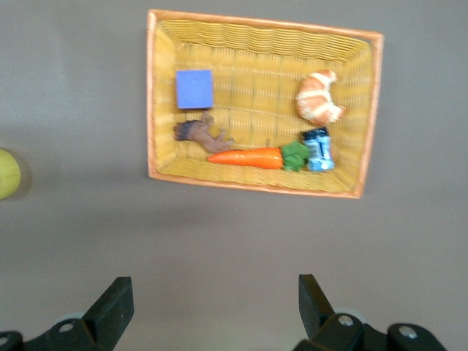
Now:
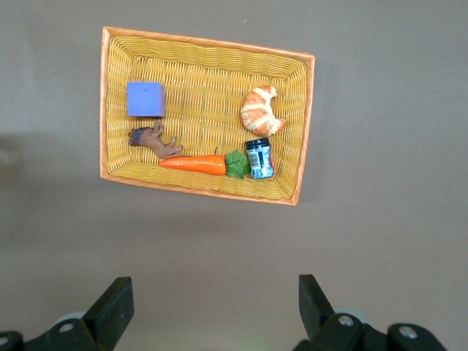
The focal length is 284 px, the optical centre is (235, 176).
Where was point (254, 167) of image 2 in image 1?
[312, 159]
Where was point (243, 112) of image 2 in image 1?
[301, 99]
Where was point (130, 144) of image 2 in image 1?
[176, 139]
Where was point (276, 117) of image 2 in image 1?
[335, 104]
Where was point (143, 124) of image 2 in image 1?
[189, 117]
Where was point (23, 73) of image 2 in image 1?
[55, 66]
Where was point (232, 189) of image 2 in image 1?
[290, 184]
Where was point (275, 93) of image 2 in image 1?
[334, 78]
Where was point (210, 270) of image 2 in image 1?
[263, 270]
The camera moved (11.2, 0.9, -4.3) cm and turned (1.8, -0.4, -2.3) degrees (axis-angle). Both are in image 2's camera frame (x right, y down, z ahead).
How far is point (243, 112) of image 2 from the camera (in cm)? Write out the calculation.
Match in image 1: (301, 99)
Lens distortion: small
Without the rotation = (301, 99) rotated by (-1.8, 0.4, 2.3) degrees = (305, 111)
Disparity in x = 305 - 243 = 62 px
Pixels from centre = 305 - 235 = 70 px
Depth = (focal length × move right - pixels from centre × move ahead) / disparity = (284 × 11.2 - 70 × (-4.3)) / 62 = (3180.8 - (-301)) / 62 = 3481.8 / 62 = 56.2 cm
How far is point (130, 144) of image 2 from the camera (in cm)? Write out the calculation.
Match in image 1: (176, 139)
Lens distortion: small
Without the rotation = (176, 139) rotated by (-1.8, 0.4, 2.3) degrees = (180, 146)
Disparity in x = 180 - 130 = 50 px
Pixels from centre = 180 - 235 = -55 px
Depth = (focal length × move right - pixels from centre × move ahead) / disparity = (284 × 11.2 - (-55) × (-4.3)) / 50 = (3180.8 - 236.5) / 50 = 2944.3 / 50 = 58.9 cm
